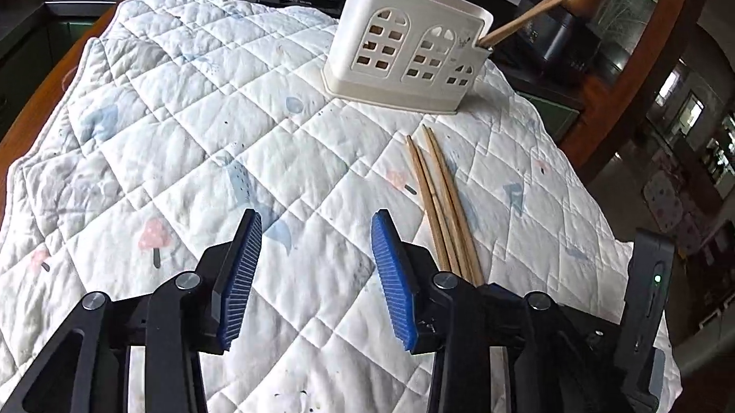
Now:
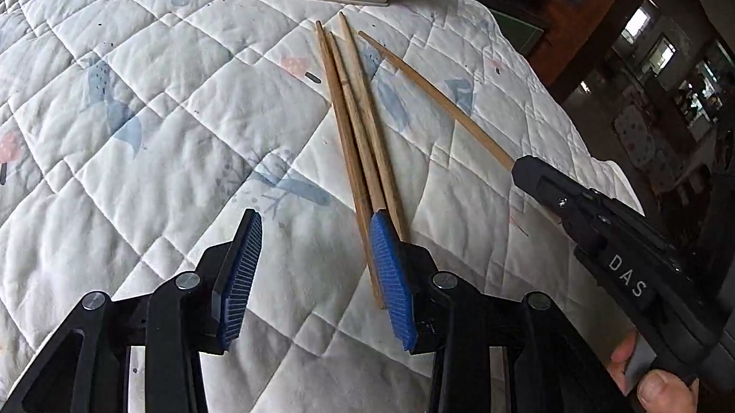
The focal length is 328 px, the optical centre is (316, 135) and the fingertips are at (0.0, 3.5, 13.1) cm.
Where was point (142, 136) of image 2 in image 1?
[292, 238]
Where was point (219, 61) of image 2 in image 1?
[339, 172]
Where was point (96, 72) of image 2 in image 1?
[236, 173]
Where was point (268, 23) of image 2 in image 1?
[370, 136]
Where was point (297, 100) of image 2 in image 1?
[402, 210]
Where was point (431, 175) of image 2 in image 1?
[493, 267]
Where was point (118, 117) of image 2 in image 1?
[266, 219]
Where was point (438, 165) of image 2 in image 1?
[498, 258]
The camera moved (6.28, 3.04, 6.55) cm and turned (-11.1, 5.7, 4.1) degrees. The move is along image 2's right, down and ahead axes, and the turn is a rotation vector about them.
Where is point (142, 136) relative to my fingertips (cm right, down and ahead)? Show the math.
Match in image 1: (292, 238)
Lens distortion: too large to triangulate
Estimated depth ≈ 17.0 cm
Right of the camera ≈ -10.0 cm
Down from the camera ≈ 0.1 cm
From the fingertips = (right, down, depth) − fingertips = (-10.0, 0.1, 17.0) − (0.0, 3.5, 13.1) = (-10.0, -3.4, 3.9) cm
Between the fingers? no
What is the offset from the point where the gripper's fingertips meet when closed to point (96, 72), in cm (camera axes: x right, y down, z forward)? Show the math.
Match in image 1: (236, 173)
Lens distortion: too large to triangulate
Estimated depth ≈ 18.7 cm
Right of the camera ≈ -15.3 cm
Down from the camera ≈ -4.4 cm
From the fingertips = (right, down, depth) − fingertips = (-15.3, -4.4, 18.7) − (0.0, 3.5, 13.1) = (-15.3, -7.9, 5.6) cm
Between the fingers? no
